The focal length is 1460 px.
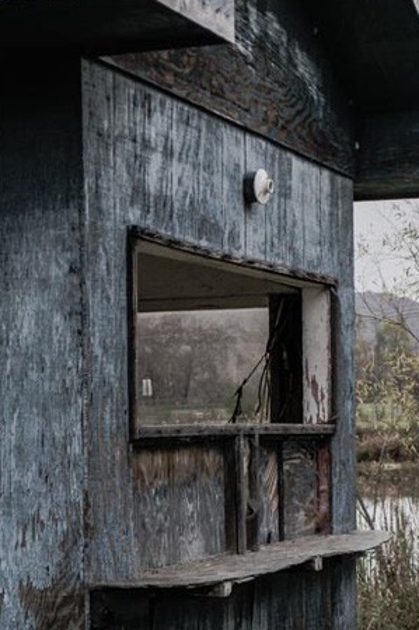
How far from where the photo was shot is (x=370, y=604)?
10564 millimetres

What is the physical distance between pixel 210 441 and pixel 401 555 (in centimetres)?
589

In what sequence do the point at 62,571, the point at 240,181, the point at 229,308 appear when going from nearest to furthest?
the point at 62,571, the point at 240,181, the point at 229,308

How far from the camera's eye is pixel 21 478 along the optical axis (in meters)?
4.22

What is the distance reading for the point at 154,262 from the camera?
564cm

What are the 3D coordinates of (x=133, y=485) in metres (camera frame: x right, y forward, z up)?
(-0.23, 4.47, -0.52)

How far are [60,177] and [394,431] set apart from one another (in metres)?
7.69

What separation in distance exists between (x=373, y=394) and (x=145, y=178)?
7.46 meters

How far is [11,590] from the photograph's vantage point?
4.21 m

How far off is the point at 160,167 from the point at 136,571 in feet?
4.19

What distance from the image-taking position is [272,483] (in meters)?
5.70

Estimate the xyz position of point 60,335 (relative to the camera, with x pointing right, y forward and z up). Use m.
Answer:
(-0.43, 4.22, -0.06)

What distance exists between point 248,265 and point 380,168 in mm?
1511

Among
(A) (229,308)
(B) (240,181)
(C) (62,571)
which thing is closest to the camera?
(C) (62,571)

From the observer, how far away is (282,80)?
18.7 feet

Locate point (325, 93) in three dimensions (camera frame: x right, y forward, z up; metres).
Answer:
(0.49, 6.20, 0.93)

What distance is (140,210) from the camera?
4.56 m

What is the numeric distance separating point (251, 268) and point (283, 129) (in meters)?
0.66

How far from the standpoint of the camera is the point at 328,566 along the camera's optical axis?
6.08 metres

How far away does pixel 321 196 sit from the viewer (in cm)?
615

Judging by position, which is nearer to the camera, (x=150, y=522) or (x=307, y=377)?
(x=150, y=522)

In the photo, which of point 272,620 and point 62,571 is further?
point 272,620

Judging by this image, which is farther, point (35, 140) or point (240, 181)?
point (240, 181)
